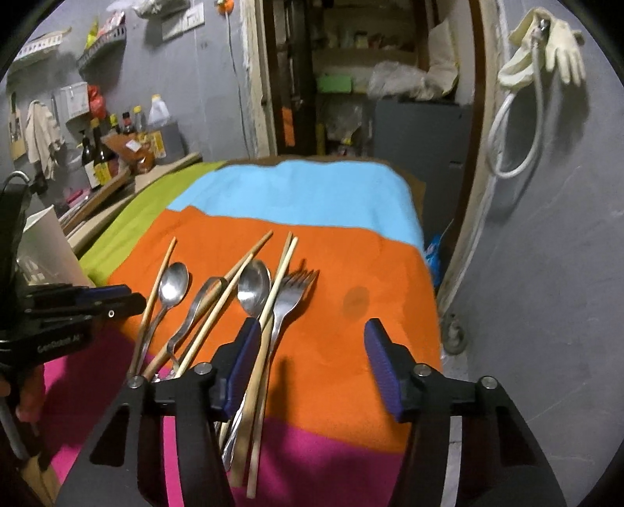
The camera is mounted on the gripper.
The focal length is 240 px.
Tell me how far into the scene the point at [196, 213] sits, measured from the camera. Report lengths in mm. 302 mm
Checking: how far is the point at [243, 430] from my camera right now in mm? 107 mm
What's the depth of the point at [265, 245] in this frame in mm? 250 mm
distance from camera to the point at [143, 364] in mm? 149 mm
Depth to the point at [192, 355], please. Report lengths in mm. 153 mm
